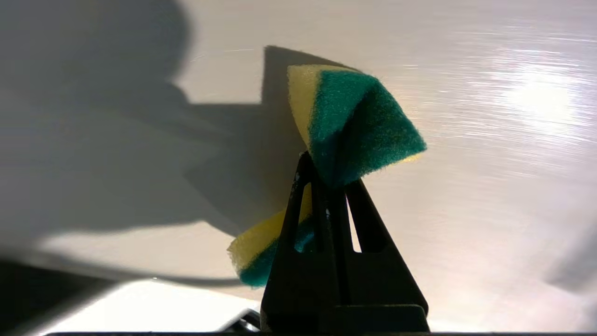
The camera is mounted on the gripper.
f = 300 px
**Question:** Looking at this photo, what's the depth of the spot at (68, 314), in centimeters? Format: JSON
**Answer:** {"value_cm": 20.2}

